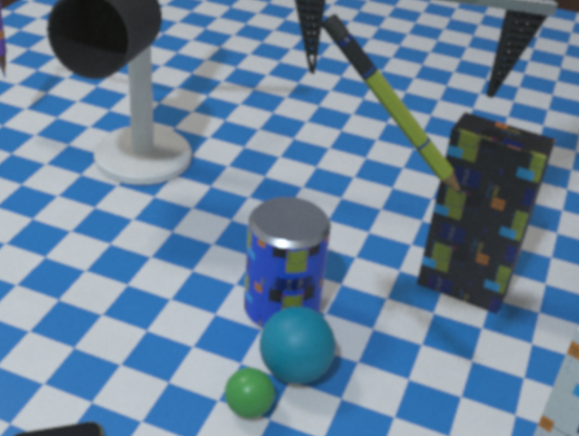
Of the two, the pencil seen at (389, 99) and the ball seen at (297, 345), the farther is the ball.
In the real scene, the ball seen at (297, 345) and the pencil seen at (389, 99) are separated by 322 millimeters, point to point.
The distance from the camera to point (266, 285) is 757 millimeters.
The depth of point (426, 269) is 847 millimeters.
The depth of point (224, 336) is 782 millimeters.
